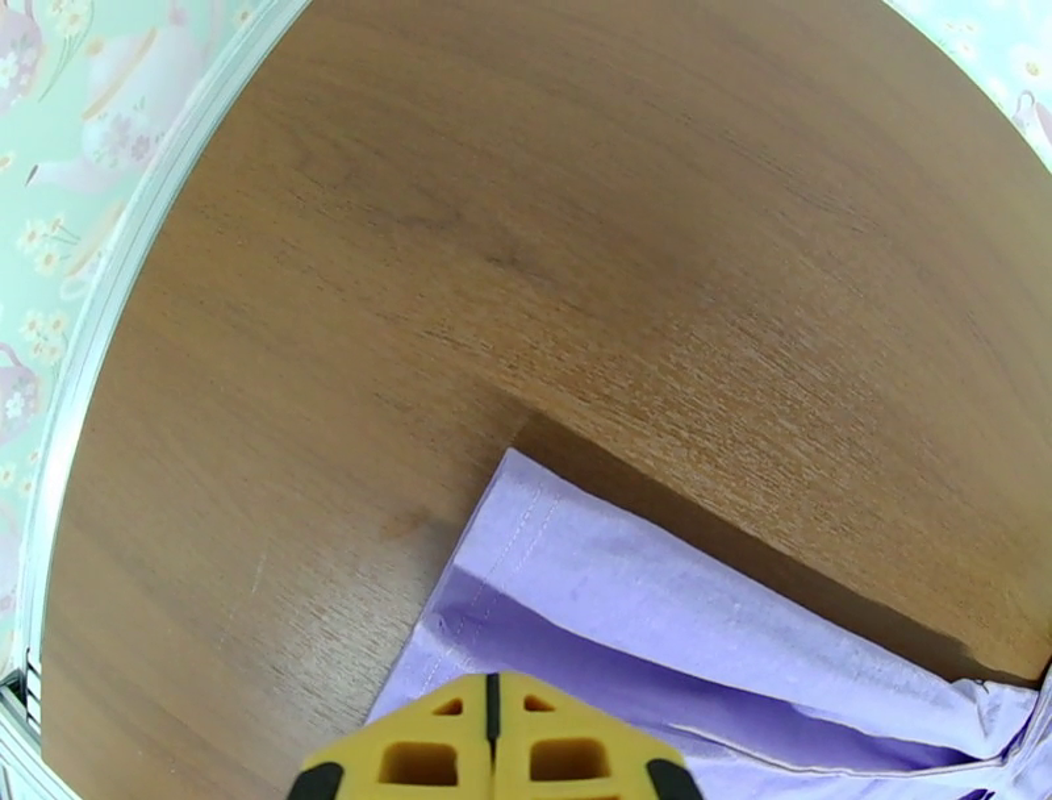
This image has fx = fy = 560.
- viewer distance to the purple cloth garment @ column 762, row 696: 19 centimeters.
